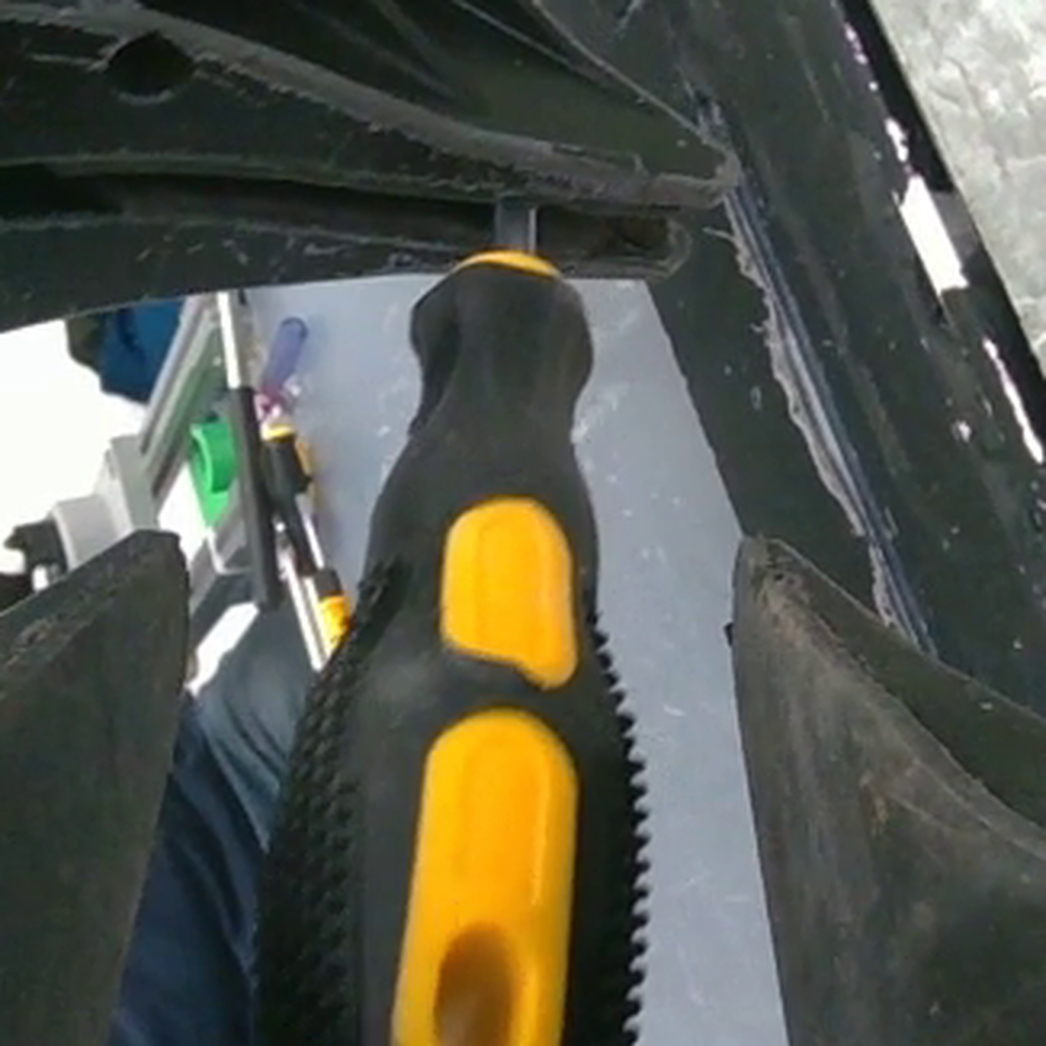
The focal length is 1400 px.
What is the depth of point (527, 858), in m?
0.101
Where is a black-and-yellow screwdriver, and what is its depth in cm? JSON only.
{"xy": [450, 903], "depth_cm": 9.9}
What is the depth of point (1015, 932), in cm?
6.4
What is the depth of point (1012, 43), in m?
0.317
